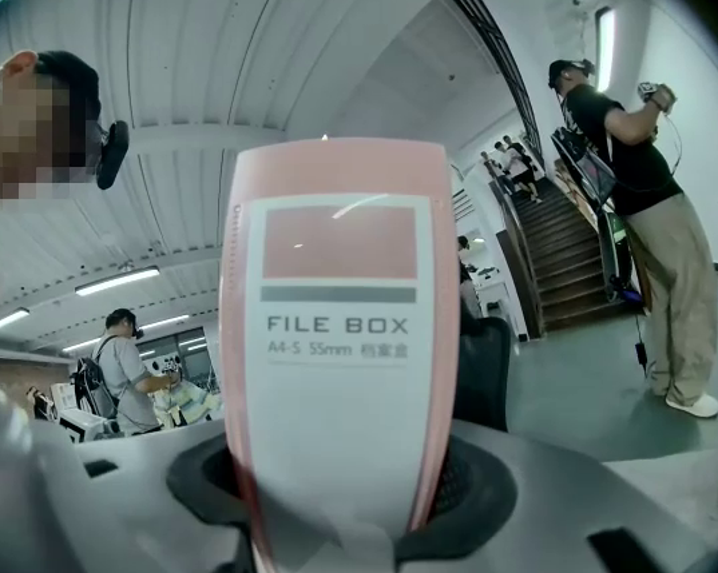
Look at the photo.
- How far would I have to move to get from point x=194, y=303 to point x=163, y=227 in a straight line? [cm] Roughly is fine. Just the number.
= 294
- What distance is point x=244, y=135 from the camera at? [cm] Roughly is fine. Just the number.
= 116
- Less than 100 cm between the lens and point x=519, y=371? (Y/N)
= N.
